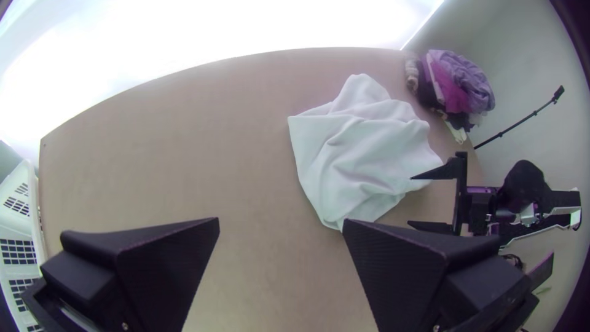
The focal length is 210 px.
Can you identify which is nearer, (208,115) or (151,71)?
(208,115)

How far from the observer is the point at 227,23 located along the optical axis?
50.1 cm

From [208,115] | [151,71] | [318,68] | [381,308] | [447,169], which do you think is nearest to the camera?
[381,308]

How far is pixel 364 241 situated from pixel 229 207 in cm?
24.2

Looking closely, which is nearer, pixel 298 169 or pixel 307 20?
pixel 298 169

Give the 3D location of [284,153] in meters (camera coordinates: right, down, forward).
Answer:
(0.008, -0.027, 0.348)

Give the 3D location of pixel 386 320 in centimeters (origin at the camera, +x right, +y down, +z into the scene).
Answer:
(4.3, 6.1, 6.2)

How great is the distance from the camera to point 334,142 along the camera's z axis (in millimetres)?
326

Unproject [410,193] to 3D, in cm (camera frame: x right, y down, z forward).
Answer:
(27.4, 4.9, 38.6)

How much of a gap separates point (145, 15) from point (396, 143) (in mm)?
655

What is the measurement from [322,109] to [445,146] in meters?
0.417

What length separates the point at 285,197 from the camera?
32.4 cm

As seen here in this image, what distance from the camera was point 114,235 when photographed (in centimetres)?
5.1

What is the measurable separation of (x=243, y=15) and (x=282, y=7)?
12.7 cm

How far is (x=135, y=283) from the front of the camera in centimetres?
4.4

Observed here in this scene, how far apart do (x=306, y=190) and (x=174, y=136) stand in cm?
23.1

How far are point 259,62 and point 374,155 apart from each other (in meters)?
0.295

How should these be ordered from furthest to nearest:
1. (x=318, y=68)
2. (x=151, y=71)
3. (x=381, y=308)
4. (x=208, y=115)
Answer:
1. (x=151, y=71)
2. (x=318, y=68)
3. (x=208, y=115)
4. (x=381, y=308)

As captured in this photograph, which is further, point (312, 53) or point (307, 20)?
point (307, 20)

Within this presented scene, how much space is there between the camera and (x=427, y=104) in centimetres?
48.8

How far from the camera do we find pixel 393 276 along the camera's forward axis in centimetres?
6.3

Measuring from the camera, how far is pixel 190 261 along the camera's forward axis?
77 mm

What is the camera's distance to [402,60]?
561 mm
